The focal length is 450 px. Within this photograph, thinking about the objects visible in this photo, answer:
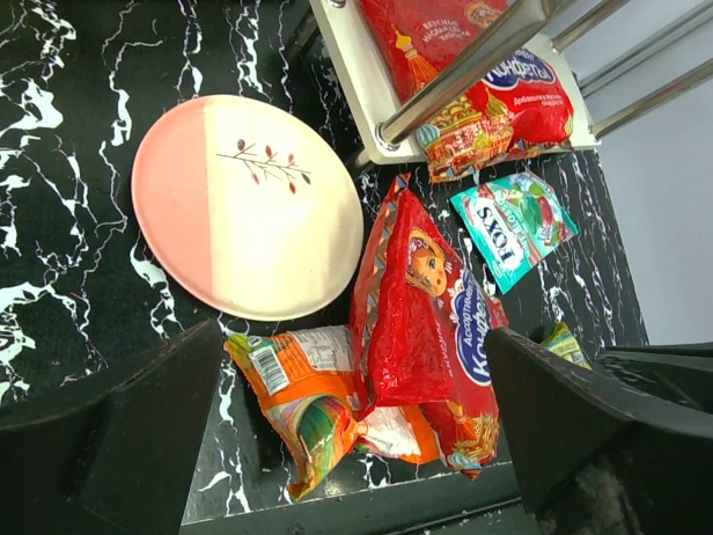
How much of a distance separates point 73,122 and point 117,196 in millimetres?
64

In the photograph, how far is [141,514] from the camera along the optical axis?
3.64 inches

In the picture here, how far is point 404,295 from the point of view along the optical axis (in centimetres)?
36.4

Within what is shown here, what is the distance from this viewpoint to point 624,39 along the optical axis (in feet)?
2.860

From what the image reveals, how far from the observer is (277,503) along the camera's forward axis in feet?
1.101

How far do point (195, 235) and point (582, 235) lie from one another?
24.46 inches

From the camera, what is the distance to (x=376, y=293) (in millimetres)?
359

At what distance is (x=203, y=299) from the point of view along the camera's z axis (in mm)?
336

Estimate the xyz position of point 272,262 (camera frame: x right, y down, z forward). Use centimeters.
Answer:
(-7.2, -0.4, 38.7)

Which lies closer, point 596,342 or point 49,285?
point 49,285

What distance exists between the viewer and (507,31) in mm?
316

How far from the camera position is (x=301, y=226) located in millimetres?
415

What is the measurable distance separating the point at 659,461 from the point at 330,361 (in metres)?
0.293

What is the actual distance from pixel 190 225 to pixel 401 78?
24.7cm

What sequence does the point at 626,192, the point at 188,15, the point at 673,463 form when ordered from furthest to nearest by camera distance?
the point at 626,192 > the point at 188,15 > the point at 673,463

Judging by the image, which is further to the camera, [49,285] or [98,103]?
[98,103]

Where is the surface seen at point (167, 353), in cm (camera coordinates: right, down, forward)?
(-4.6, 2.1, 10.9)

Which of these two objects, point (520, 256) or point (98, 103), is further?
point (520, 256)

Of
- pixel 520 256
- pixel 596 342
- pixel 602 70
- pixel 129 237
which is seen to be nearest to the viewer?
pixel 129 237

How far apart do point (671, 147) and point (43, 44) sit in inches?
36.61

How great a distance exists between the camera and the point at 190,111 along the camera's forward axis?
38.2 cm

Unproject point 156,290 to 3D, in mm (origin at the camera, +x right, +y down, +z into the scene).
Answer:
(-148, 17, 334)
